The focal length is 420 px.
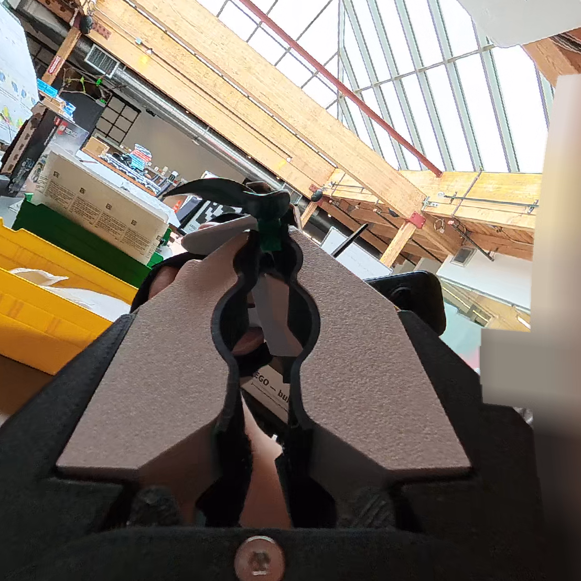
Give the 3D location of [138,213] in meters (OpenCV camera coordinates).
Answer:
(-0.303, -0.154, 0.816)

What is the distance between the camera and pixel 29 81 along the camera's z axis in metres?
1.290

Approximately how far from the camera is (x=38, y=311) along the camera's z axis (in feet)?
1.640

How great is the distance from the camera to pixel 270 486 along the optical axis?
0.369 m

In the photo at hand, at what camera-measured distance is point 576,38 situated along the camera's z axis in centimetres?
247.3

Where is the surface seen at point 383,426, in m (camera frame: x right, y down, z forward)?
(0.015, 0.022, 0.072)

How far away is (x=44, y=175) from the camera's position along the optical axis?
0.786 m

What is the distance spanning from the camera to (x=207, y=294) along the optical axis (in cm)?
10.1

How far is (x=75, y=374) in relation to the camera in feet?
0.261

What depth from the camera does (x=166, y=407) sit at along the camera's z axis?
74 millimetres

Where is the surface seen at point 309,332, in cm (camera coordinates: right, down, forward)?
(0.4, 1.0, 10.0)

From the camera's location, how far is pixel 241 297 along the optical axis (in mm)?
105

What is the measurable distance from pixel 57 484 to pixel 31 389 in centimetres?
51.2

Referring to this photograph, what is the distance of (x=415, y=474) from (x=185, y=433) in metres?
0.036
